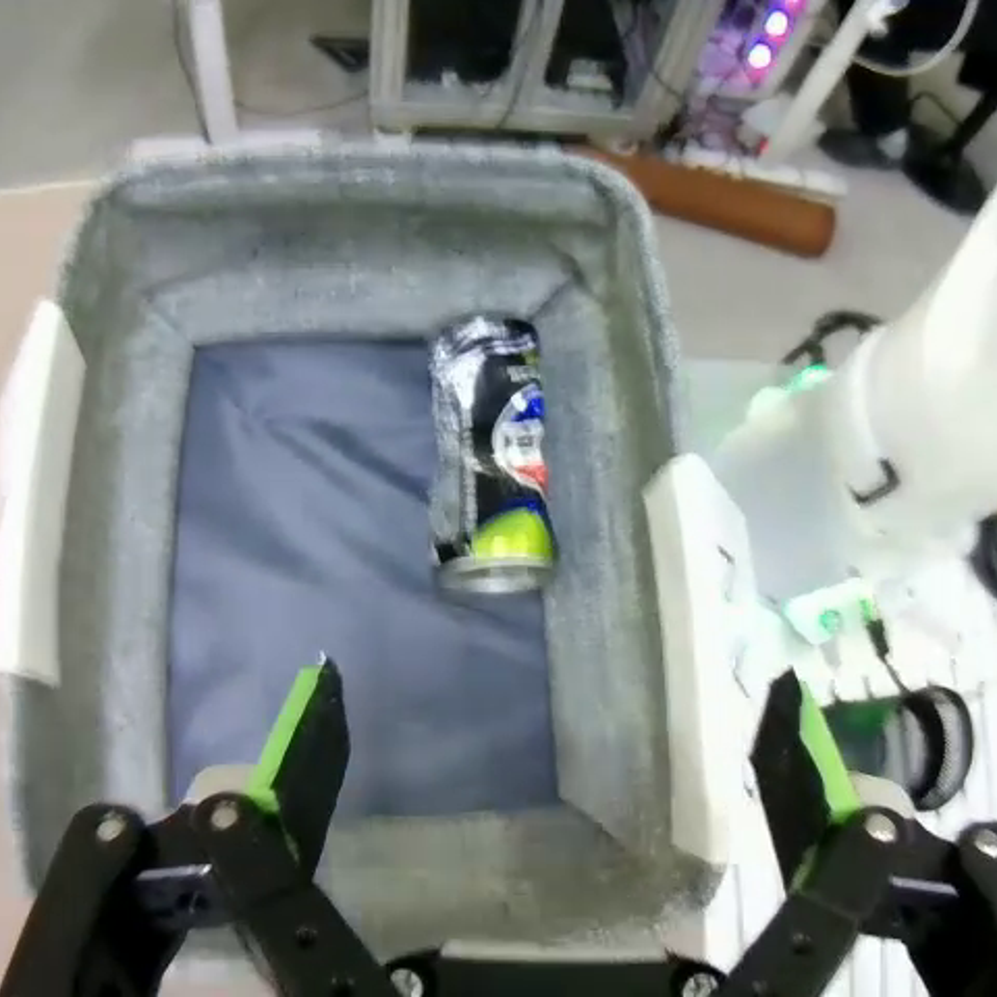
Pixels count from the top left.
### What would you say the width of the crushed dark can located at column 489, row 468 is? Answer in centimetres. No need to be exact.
4 cm

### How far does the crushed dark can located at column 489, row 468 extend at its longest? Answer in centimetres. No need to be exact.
12 cm

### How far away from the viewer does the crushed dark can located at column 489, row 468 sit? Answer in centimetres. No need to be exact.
29 cm

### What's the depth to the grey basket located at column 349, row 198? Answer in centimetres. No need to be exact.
29 cm

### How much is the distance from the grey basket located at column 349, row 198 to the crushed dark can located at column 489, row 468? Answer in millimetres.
125 mm

